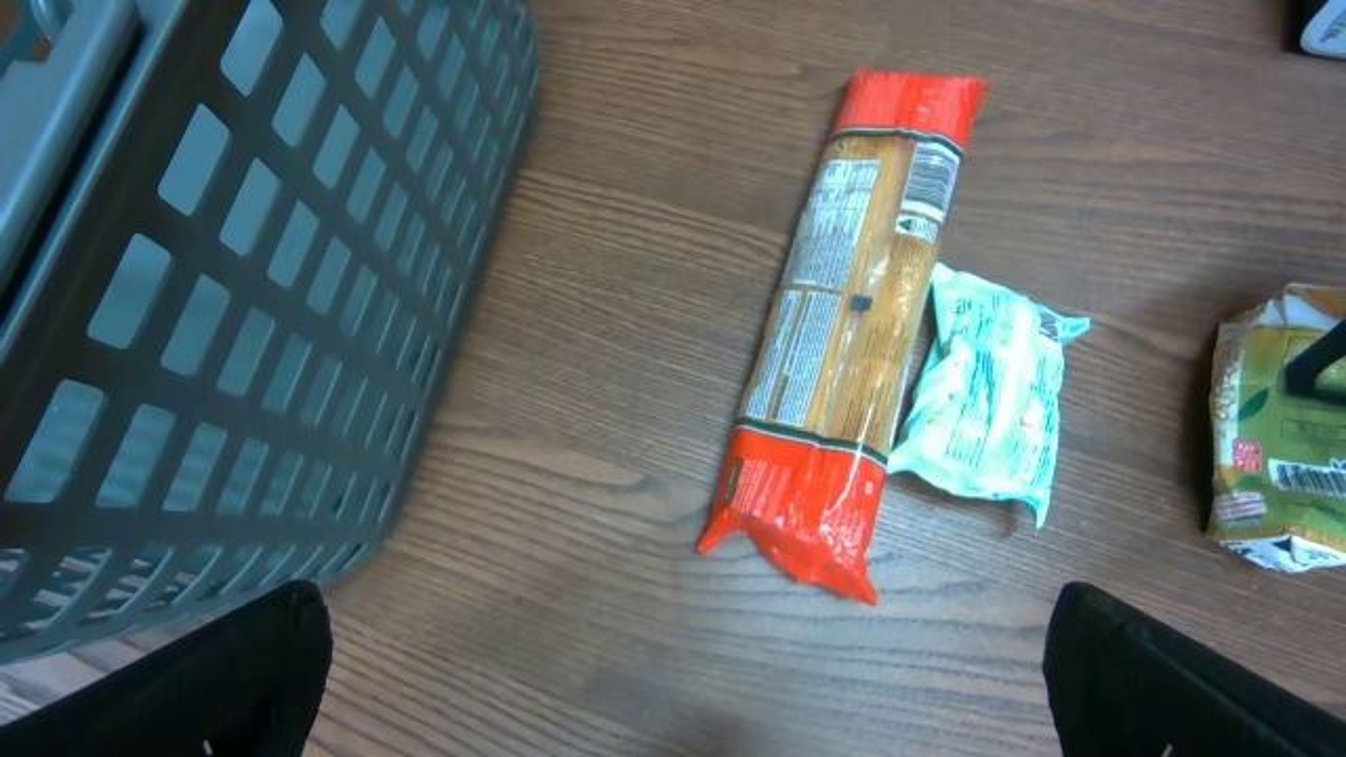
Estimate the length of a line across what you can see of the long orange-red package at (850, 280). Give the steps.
Actual size ≈ 28.5 cm
Opposite edges: (787, 572), (896, 72)
Size in the image = √((896 - 787)² + (572 - 72)²) = 512 px
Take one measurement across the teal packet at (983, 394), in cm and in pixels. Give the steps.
Actual size ≈ 6.6 cm
Opposite edges: (921, 380), (1058, 412)
Size in the image = √((1058 - 921)² + (412 - 380)²) = 141 px
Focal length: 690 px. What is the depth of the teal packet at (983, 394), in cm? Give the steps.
Depth = focal length × actual size / size in the image = 690 × 6.6 / 141 = 32.3 cm
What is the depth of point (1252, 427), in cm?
32.0
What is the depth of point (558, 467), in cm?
37.4
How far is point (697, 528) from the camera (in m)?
0.360
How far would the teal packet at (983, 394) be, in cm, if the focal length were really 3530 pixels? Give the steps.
Depth = focal length × actual size / size in the image = 3530 × 6.6 / 141 = 165.2 cm
